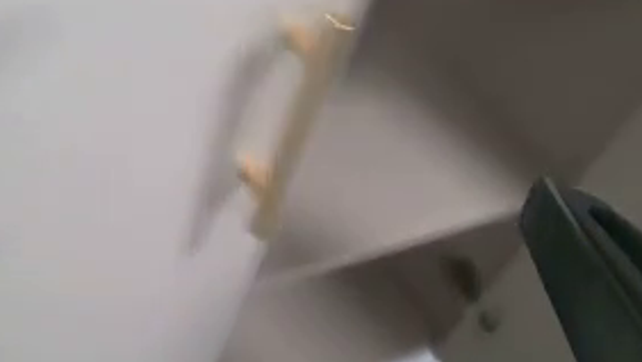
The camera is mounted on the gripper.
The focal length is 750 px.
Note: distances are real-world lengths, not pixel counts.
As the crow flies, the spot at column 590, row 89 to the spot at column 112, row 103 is 0.547m.
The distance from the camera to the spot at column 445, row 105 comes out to 0.835m.
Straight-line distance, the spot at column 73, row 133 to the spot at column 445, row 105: 0.591m.
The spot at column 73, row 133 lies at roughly 0.293m from the camera.
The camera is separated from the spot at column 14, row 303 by 0.364m.
